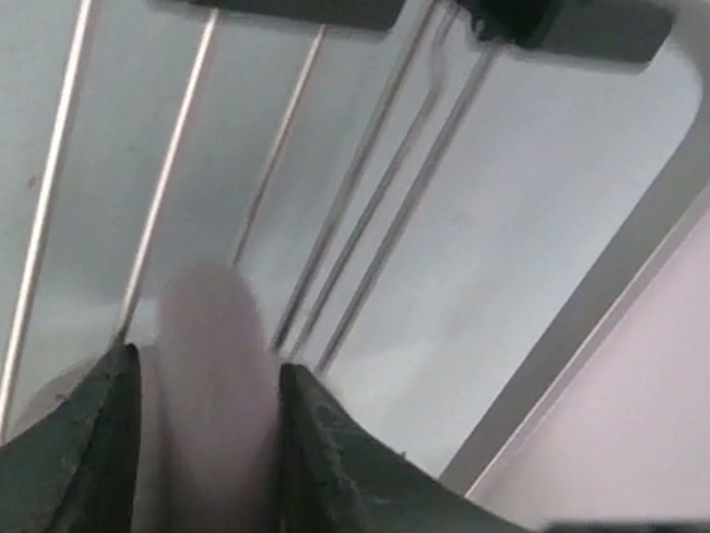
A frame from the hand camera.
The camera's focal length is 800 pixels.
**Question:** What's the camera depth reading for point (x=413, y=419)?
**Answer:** Approximately 39.6 cm.

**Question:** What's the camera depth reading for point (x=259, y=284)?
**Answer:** Approximately 26.3 cm.

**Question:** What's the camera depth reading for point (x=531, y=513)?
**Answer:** Approximately 52.4 cm.

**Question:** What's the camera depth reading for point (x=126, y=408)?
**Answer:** Approximately 11.4 cm.

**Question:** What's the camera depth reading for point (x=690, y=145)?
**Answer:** Approximately 16.9 cm.

